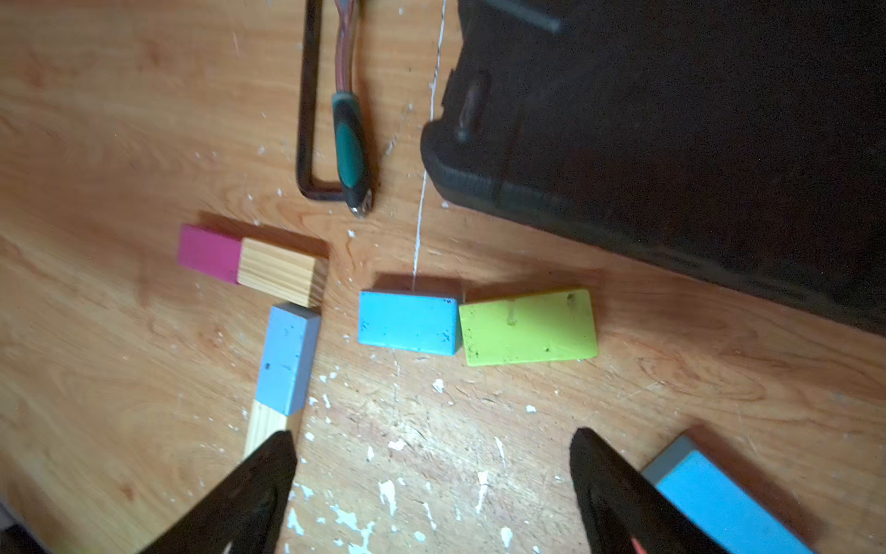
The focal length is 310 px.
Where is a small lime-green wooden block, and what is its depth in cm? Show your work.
Position in the image: (540, 328)
Edges: (463, 338), (594, 322)
Size in the image = √((594 − 463)² + (338 − 322)²) = 132 px
Physical size ≈ 6.1 cm
Depth = focal length × physical size ÷ size in the image = 310 × 6.1 ÷ 132 = 14.3 cm
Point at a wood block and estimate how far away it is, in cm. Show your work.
Position in the image: (287, 273)
Edges: (274, 295), (288, 249)
Size in the image = √((288 − 274)² + (295 − 249)²) = 48 px
Physical size ≈ 3.0 cm
Depth = focal length × physical size ÷ size in the image = 310 × 3.0 ÷ 48 = 19.4 cm
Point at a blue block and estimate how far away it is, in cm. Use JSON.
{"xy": [407, 322], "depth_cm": 17.0}
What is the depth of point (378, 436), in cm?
19.3
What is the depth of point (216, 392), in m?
0.239
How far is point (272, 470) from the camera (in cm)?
8.3
